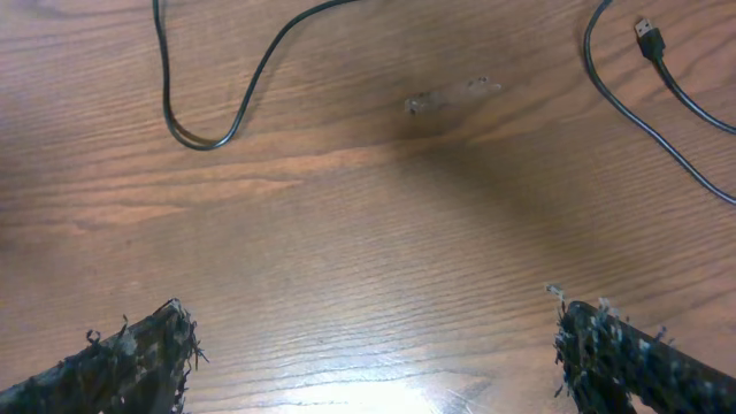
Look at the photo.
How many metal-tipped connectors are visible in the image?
There is one metal-tipped connector visible.

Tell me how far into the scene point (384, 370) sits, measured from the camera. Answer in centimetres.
Roughly 28.6 centimeters from the viewpoint.

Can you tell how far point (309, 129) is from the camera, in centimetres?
Roughly 32.4 centimeters.

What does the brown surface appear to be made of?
The surface appears to be made of wood or a wood-grain laminate.

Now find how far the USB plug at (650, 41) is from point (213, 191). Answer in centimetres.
Approximately 38.3 centimeters.

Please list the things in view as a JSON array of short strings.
["wood-grained surface", "black cable", "USB plug", "gripper fingers"]

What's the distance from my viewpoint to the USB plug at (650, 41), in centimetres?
Approximately 29.9 centimeters.

